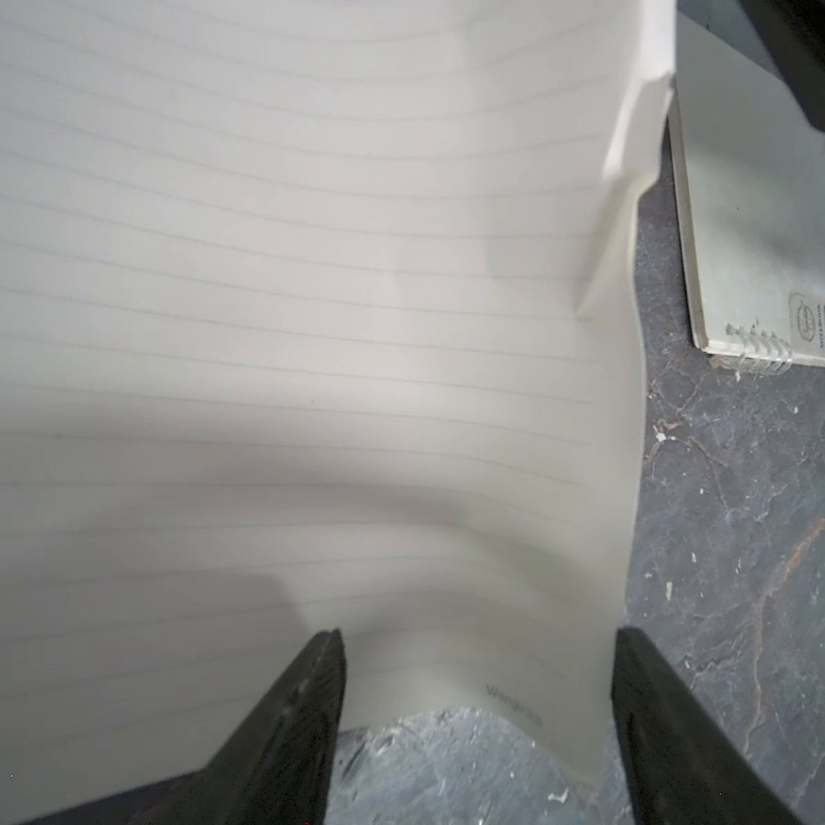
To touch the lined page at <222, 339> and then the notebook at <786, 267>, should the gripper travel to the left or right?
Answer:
right
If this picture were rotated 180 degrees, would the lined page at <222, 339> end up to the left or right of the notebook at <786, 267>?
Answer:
right
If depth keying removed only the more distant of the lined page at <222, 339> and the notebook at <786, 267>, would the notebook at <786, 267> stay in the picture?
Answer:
no
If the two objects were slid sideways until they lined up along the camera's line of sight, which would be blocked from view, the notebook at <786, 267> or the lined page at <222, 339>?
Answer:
the notebook
